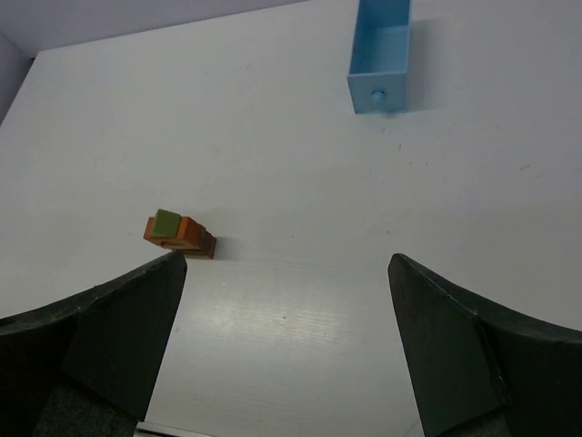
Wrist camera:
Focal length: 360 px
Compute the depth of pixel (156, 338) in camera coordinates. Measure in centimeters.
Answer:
12.2 cm
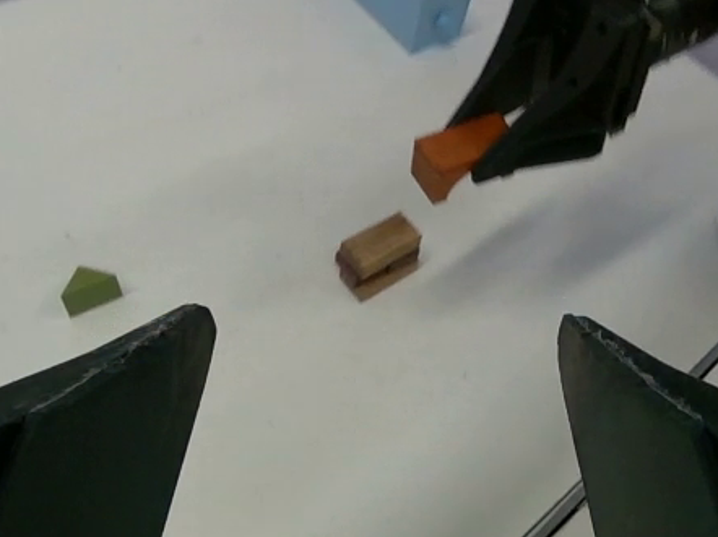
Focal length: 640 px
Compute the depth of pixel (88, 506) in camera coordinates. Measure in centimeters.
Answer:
9.9 cm
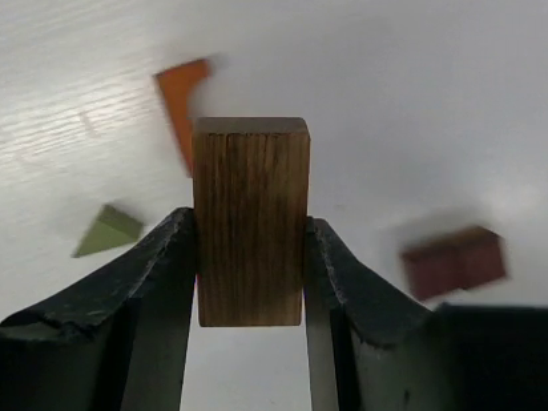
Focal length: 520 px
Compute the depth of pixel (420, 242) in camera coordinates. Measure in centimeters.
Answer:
35.2 cm
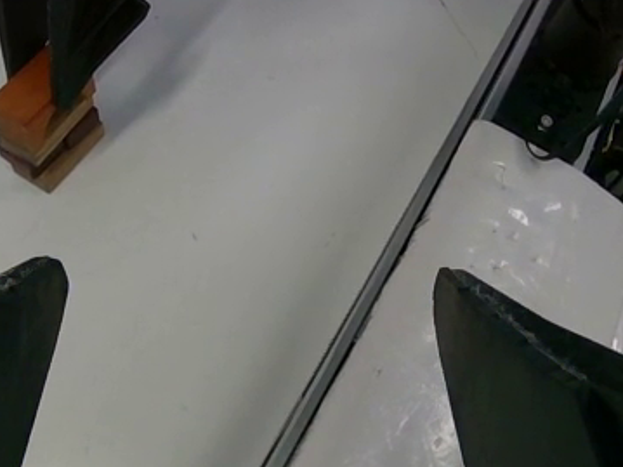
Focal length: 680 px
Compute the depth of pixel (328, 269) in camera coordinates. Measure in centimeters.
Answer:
45.0 cm
